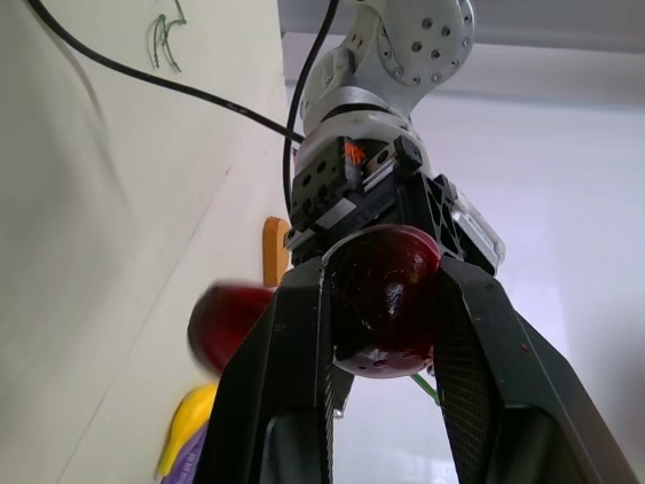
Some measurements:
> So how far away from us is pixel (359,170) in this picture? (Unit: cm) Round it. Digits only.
17
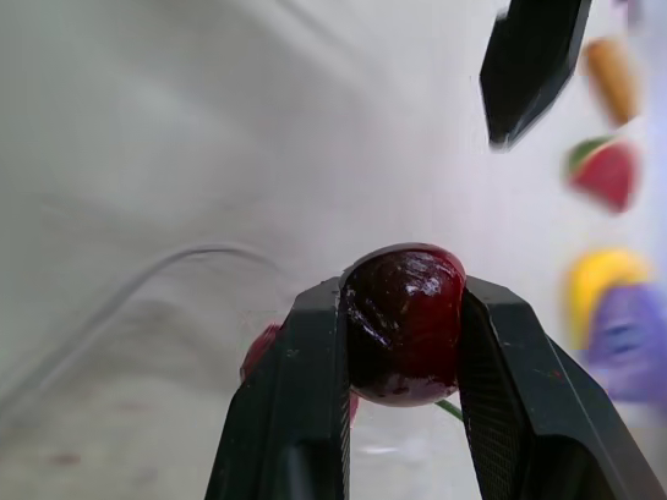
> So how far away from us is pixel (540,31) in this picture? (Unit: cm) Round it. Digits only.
15
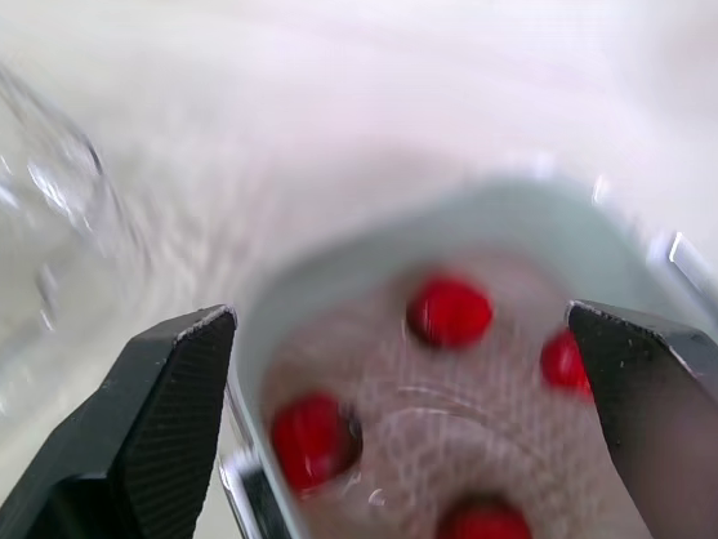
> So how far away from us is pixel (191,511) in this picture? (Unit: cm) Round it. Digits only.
7
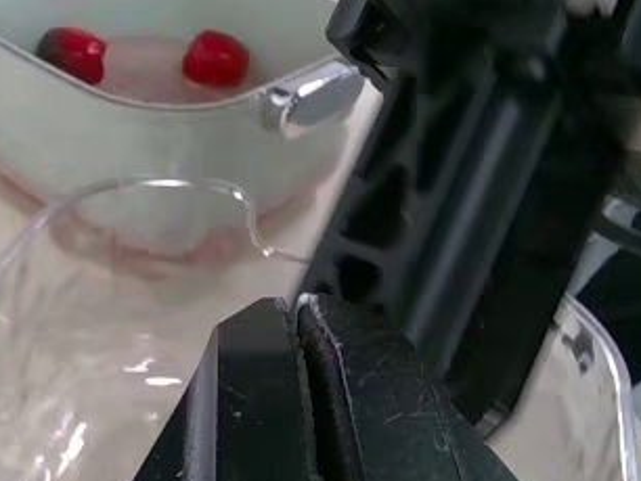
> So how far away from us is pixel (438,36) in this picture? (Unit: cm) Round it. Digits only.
12
